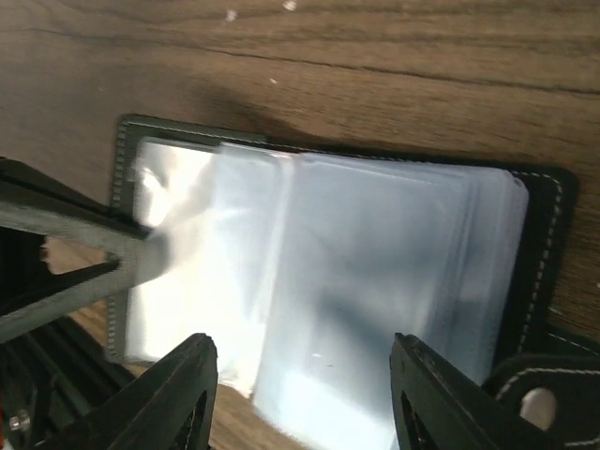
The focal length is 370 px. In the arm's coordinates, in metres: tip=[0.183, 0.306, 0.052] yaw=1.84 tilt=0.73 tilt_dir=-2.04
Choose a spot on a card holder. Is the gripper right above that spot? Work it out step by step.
Card holder: pixel (553, 187)
Spot straight below the gripper: (340, 339)
Offset right in the image ≈ 0.055 m
Offset up in the image ≈ 0.044 m
Image right, in the arm's axes = (cos(yaw), sin(yaw)) = (cos(1.84), sin(1.84)) = (-0.266, 0.964)
Image up, in the arm's axes = (-sin(yaw), cos(yaw)) = (-0.964, -0.266)
Move = offset right * image right + offset up * image up = 0.055 * (-0.266, 0.964) + 0.044 * (-0.964, -0.266) = (-0.057, 0.041) m
Target = tip + move = (0.183, 0.306) + (-0.057, 0.041) = (0.126, 0.347) m
Distance to move = sqrt((-0.057)^2 + 0.041^2) = 0.070 m
Lined up (within 0.02 m)? 0.070 >= 0.02, so no
